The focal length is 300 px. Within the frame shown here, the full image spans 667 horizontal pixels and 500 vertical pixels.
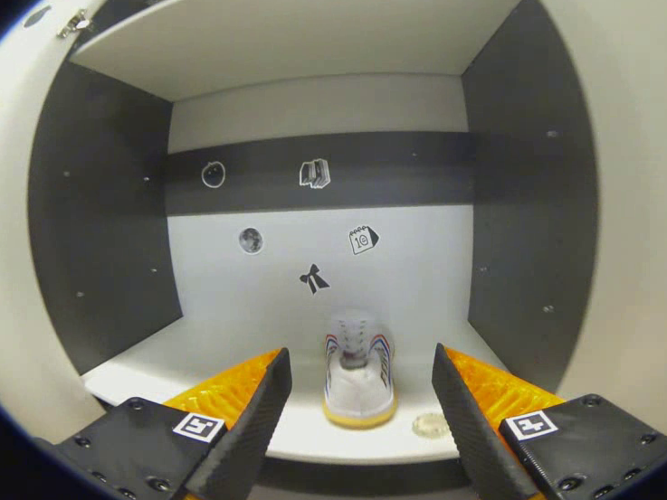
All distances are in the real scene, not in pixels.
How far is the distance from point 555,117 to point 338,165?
11.48 inches

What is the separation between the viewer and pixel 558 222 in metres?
0.16

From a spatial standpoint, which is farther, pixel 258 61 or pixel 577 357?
pixel 258 61

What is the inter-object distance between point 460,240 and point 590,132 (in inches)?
11.45

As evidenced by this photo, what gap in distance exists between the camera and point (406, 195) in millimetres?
387

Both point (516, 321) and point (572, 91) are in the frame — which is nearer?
point (572, 91)

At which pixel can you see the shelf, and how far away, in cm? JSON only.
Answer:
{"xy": [298, 427], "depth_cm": 20.4}

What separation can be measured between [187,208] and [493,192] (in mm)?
447

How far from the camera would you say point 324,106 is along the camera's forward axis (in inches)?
14.78

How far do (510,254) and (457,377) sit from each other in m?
0.20

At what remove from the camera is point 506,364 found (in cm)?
24.6

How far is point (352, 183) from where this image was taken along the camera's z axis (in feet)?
1.28

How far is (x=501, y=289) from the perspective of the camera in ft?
0.92

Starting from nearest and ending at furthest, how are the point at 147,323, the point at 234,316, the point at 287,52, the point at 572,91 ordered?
the point at 572,91 → the point at 287,52 → the point at 147,323 → the point at 234,316

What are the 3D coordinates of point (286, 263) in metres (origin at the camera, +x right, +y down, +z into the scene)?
(-0.070, 0.023, 0.422)

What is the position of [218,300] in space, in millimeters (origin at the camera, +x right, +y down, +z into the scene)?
(-192, 97, 448)

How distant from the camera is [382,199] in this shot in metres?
0.39

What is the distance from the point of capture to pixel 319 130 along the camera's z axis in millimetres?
383
